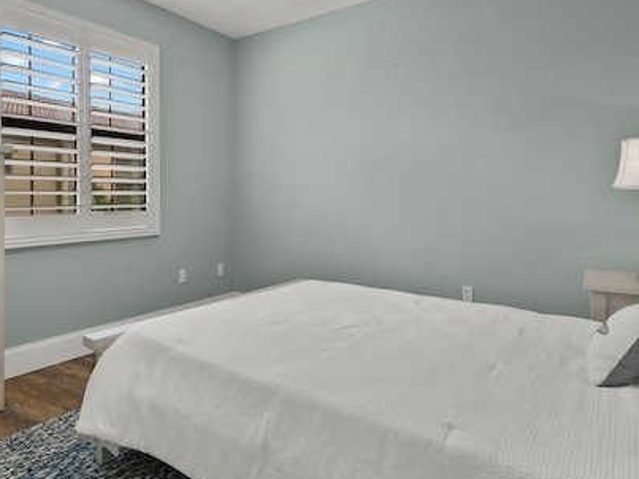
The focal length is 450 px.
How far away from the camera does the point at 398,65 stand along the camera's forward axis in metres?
3.51

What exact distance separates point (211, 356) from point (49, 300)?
197 centimetres

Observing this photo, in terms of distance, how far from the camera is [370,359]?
5.36 ft

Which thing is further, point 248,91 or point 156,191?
point 248,91

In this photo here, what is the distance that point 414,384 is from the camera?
1.43m

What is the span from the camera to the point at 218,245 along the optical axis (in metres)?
4.35

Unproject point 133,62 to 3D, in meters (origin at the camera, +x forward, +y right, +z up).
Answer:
(3.34, -1.46, 1.39)

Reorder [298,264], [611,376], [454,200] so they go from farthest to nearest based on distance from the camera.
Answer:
1. [298,264]
2. [454,200]
3. [611,376]

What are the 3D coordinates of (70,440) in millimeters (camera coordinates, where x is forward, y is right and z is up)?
(2066, -1159, -925)

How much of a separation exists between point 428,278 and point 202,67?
2.69 meters

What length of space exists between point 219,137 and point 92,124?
4.46ft

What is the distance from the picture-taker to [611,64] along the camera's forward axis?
2.86 metres

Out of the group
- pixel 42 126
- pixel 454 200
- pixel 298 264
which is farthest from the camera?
pixel 298 264

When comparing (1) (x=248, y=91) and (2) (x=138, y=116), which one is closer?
(2) (x=138, y=116)

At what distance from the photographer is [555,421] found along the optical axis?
1240mm

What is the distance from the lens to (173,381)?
1578 mm

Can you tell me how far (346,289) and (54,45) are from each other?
249 centimetres

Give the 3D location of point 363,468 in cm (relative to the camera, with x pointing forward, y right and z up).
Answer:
(121, 10, -57)

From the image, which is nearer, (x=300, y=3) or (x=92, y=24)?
(x=92, y=24)

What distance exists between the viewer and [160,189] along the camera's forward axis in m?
3.69

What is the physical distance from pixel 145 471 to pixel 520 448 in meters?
1.45

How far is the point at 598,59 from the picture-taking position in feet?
9.47

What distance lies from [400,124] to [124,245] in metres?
2.35
